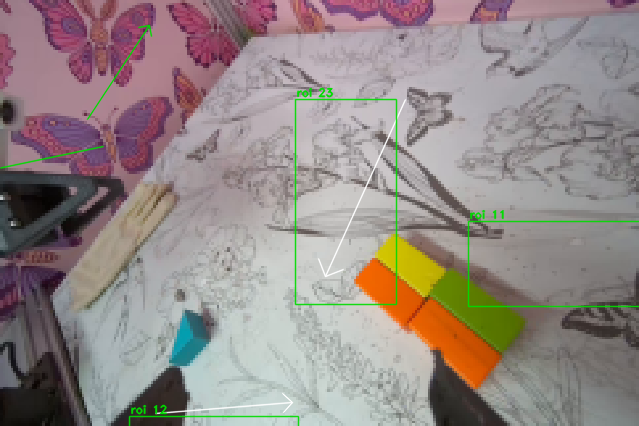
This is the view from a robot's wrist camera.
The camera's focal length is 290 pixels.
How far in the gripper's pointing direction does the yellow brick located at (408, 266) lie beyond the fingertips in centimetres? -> 15.8
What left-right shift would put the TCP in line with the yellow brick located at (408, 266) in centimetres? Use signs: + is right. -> +9.2
